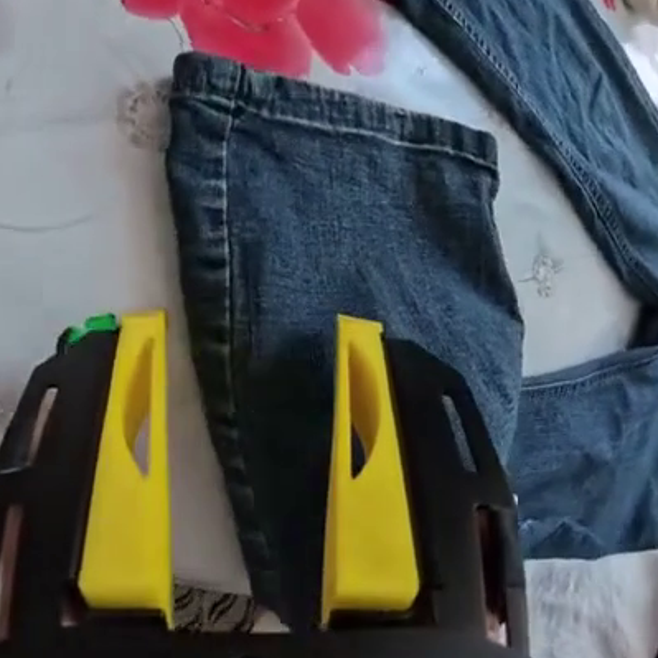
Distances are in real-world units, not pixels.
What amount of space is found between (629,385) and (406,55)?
1.181ft

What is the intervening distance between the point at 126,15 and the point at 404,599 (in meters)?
0.219

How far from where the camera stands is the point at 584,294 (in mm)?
377

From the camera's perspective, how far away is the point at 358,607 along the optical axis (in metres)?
0.064

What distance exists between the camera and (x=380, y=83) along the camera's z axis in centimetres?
23.2

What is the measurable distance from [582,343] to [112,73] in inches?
15.77

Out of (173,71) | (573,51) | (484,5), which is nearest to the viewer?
(173,71)

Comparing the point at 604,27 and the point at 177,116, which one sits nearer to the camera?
the point at 177,116

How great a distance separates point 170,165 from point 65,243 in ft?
0.170

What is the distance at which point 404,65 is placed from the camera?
0.793 ft

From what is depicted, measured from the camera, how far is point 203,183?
0.173 meters

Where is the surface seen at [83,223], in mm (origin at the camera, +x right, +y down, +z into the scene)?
(-91, -40, 153)

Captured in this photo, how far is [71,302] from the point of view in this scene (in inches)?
5.97

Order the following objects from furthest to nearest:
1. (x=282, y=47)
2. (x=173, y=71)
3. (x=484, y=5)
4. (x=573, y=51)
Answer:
(x=573, y=51), (x=484, y=5), (x=282, y=47), (x=173, y=71)

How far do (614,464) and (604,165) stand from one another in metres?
0.272

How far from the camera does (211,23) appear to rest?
0.178 m

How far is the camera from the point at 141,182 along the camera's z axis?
0.167 meters

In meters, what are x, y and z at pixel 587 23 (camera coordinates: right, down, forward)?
(0.265, -0.290, 0.361)

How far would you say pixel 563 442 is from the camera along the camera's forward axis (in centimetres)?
33.5

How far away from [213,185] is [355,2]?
0.146 meters

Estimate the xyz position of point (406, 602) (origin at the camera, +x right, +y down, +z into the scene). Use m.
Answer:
(0.013, 0.042, 0.065)

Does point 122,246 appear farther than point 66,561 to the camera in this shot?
Yes

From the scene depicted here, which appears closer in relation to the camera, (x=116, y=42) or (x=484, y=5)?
(x=116, y=42)
